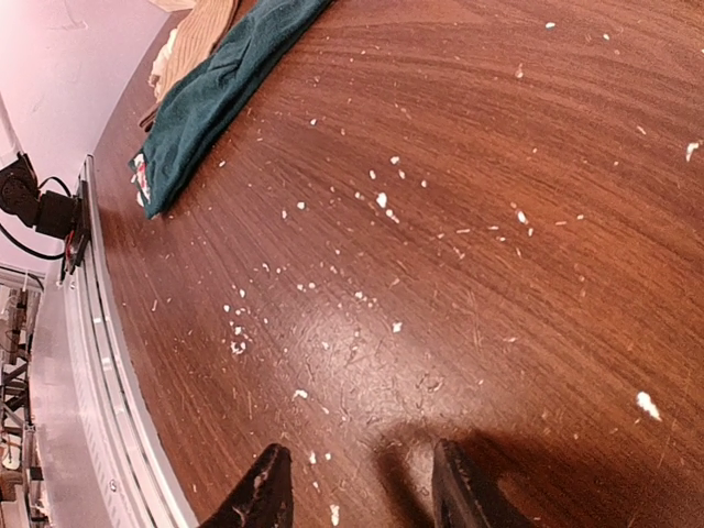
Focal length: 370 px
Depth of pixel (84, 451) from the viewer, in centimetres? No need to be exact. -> 27
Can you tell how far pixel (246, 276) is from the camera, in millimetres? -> 164
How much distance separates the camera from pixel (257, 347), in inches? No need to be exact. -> 6
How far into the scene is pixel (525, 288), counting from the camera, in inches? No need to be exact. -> 4
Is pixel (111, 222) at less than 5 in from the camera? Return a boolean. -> false
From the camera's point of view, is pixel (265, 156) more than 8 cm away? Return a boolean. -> true
